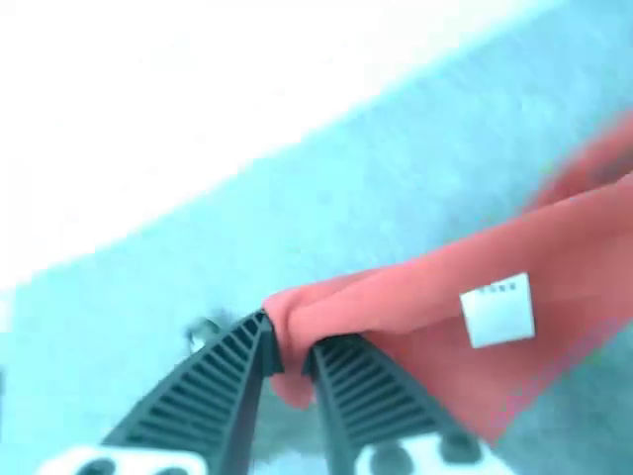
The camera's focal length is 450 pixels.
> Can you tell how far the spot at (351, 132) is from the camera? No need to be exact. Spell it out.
forty-seven centimetres
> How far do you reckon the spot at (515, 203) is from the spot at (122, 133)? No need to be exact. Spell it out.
forty-two centimetres
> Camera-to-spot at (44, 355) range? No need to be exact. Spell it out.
fifty-one centimetres
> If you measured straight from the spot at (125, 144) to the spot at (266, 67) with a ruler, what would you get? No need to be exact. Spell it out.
nineteen centimetres
